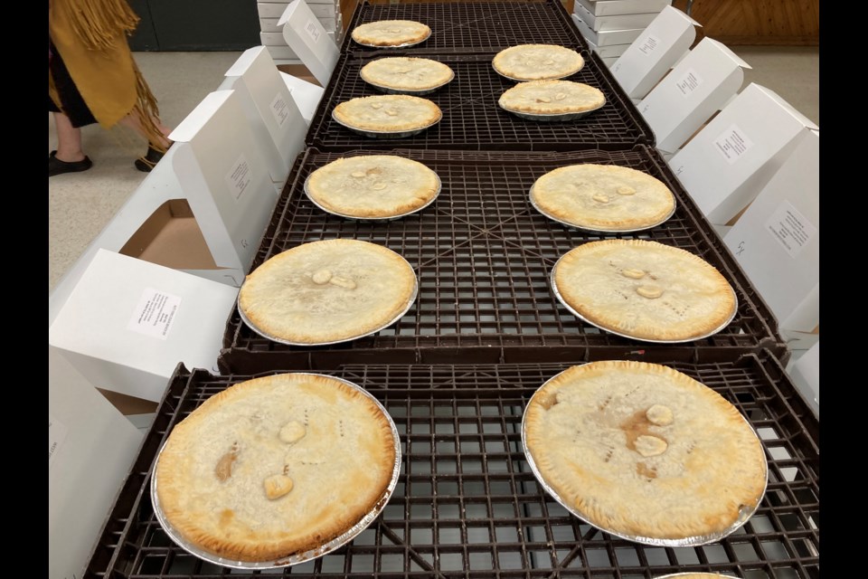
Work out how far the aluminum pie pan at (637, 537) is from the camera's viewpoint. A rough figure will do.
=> ~62 centimeters
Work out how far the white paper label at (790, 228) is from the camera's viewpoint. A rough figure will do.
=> ~96 centimeters
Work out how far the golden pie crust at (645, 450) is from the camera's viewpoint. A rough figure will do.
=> ~68 centimeters
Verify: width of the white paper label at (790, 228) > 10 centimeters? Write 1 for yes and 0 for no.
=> 0
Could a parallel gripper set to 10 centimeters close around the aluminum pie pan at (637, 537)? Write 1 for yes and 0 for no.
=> 0
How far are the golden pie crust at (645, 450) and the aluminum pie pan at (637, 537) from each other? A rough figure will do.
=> ~9 centimeters
